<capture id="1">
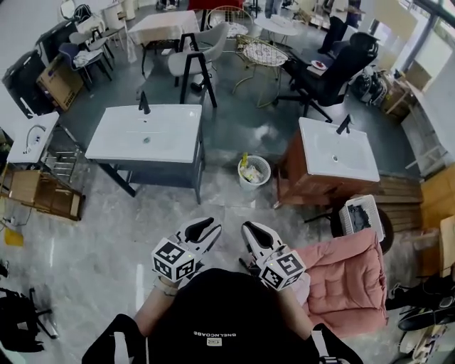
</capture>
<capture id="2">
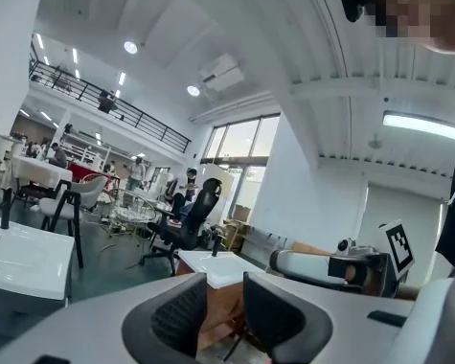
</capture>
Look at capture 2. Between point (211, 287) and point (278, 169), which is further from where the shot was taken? point (278, 169)
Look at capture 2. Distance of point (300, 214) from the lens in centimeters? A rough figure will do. approximately 311 cm
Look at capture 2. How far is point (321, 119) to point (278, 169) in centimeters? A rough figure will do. approximately 194 cm
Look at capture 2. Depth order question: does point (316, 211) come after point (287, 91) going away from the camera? yes
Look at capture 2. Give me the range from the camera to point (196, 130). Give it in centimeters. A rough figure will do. approximately 795 cm
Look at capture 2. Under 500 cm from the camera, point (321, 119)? yes
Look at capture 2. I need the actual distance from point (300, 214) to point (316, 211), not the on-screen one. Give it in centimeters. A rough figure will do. approximately 37 cm
